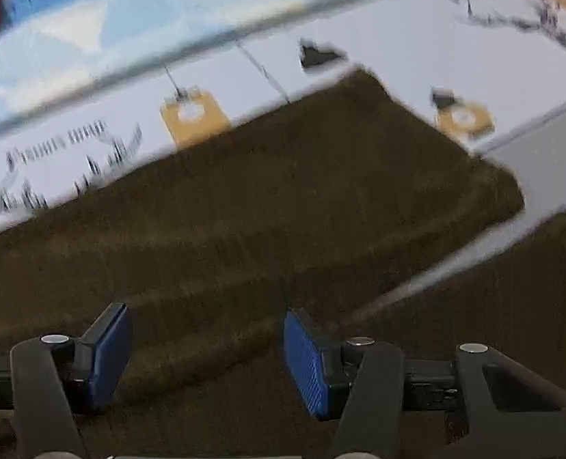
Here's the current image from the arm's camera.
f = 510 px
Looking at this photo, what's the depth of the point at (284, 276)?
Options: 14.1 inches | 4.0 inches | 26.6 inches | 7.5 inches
14.1 inches

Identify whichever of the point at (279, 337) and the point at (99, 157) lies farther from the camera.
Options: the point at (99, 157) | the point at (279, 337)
the point at (99, 157)

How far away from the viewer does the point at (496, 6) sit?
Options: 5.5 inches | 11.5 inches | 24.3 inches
24.3 inches

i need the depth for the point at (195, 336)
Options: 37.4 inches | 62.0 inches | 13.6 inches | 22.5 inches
13.6 inches

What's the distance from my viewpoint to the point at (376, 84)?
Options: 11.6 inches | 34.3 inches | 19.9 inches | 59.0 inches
19.9 inches

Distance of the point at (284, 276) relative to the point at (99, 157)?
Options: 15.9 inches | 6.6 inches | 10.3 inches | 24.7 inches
10.3 inches

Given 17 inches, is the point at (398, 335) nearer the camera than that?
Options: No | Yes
Yes

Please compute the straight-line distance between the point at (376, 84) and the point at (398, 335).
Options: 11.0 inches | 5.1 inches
11.0 inches

